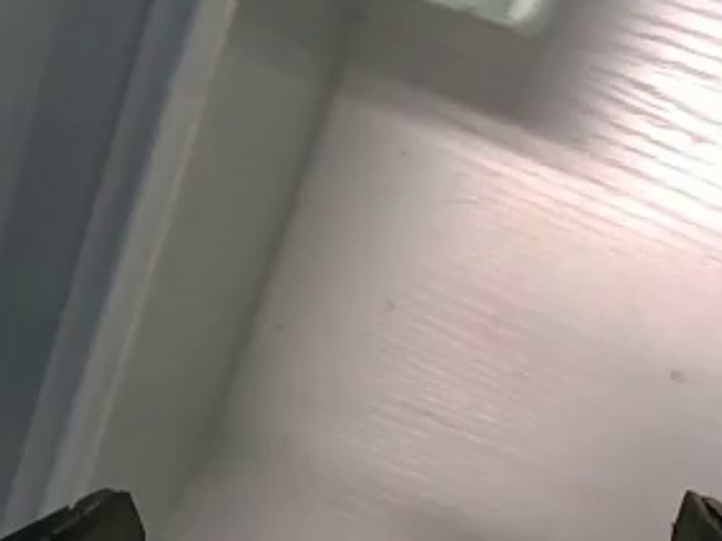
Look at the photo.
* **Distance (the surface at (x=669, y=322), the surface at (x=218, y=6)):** 15.3 centimetres
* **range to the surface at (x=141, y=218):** 17.4 centimetres
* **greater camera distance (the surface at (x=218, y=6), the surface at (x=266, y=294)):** The surface at (x=266, y=294)
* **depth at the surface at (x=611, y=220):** 26.7 centimetres
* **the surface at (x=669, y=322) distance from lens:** 26.4 centimetres
